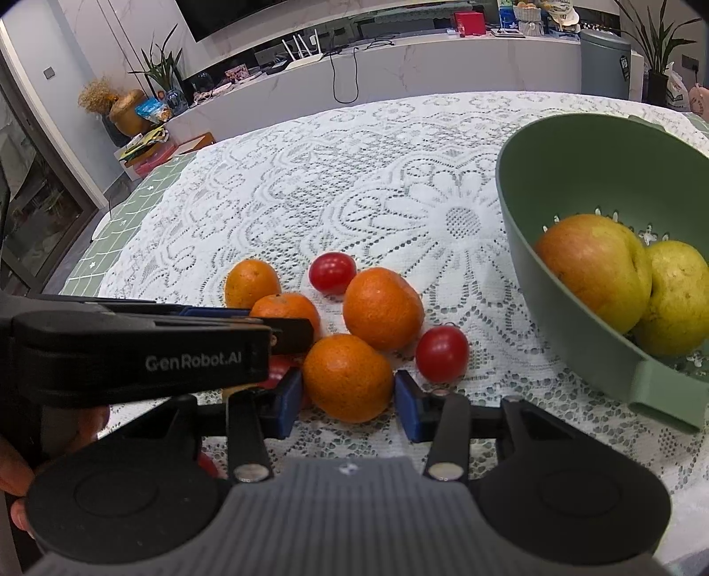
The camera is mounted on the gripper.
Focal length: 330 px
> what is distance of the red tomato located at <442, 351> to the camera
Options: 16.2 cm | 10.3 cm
16.2 cm
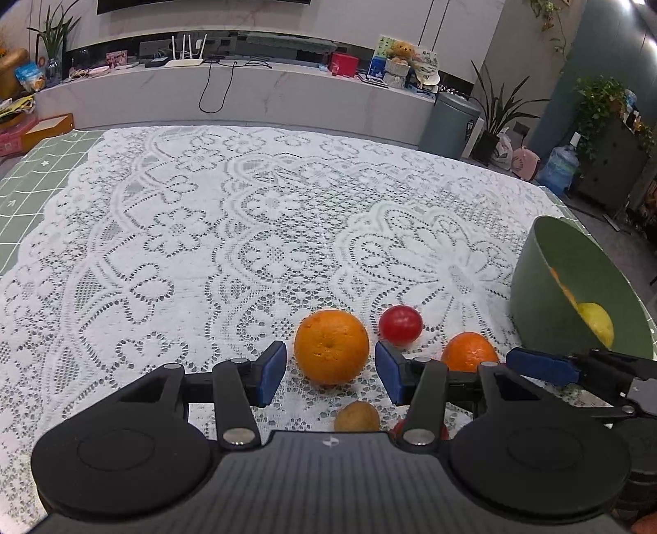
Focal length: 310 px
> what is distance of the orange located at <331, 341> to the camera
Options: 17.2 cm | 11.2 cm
17.2 cm
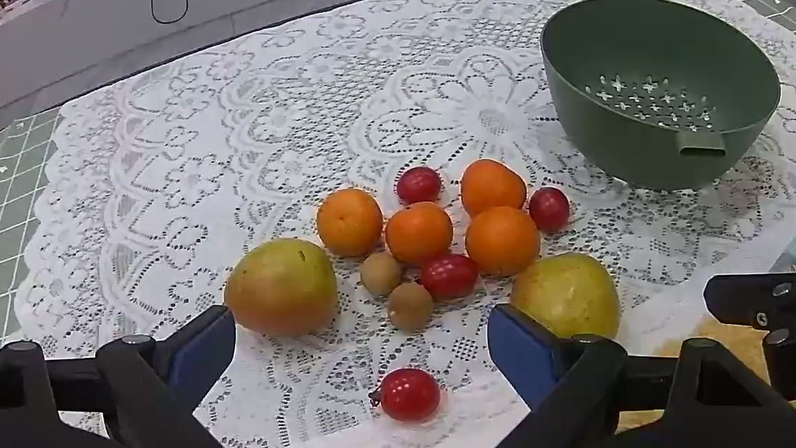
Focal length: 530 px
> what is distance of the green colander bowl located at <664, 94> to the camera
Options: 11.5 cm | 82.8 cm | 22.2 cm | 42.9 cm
42.9 cm
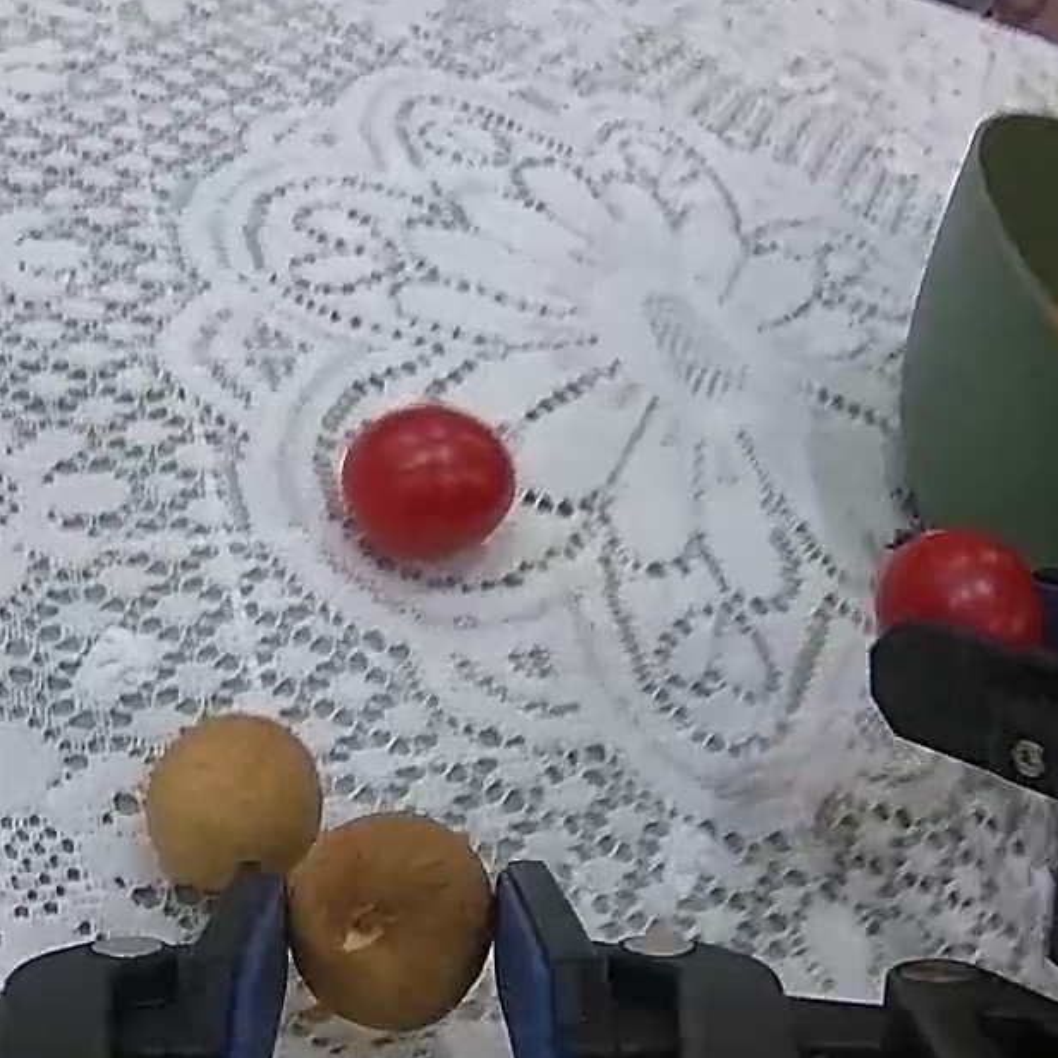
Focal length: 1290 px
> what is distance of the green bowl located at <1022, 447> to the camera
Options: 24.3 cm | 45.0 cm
24.3 cm
